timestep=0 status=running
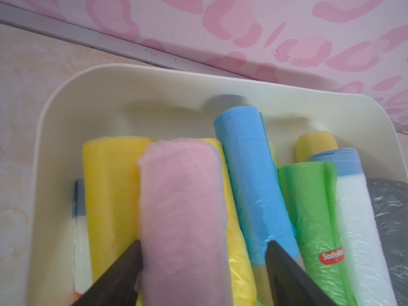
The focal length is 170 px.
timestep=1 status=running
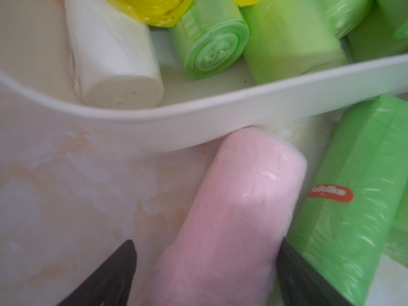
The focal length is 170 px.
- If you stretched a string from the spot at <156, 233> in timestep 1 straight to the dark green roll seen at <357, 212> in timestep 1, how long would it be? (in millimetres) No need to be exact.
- 115 mm
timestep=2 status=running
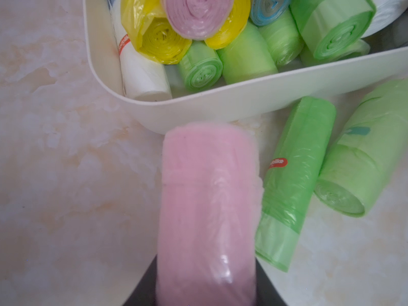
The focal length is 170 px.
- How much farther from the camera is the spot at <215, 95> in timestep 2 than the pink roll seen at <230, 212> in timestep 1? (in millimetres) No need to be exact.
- 47 mm
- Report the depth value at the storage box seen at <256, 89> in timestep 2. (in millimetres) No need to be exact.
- 134 mm
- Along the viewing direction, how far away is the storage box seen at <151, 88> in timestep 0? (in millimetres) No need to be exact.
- 147 mm
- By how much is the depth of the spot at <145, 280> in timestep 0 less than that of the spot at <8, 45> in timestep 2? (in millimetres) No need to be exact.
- 135 mm
